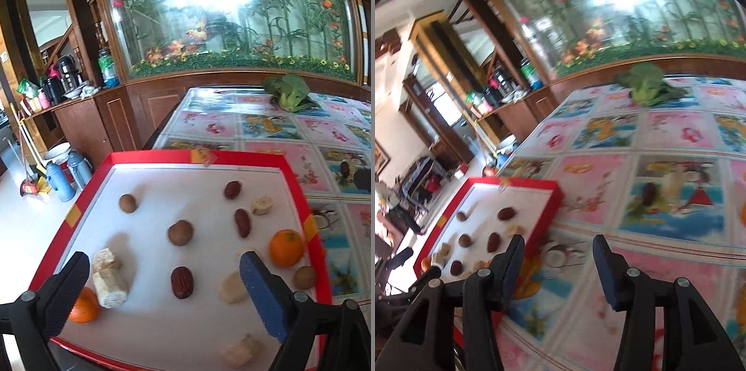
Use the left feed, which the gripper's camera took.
* **measured distance point [35, 141] to the red date at [182, 281]:** 204.0 cm
* **estimated depth of the red-rimmed tray at [290, 177]:** 23.8 cm
* **Euclidean point [65, 142]–the red-rimmed tray at [290, 177]:** 197.9 cm
* **point [190, 161] depth from viewpoint:** 28.7 cm
* **estimated depth of the red date at [182, 281]:** 15.0 cm
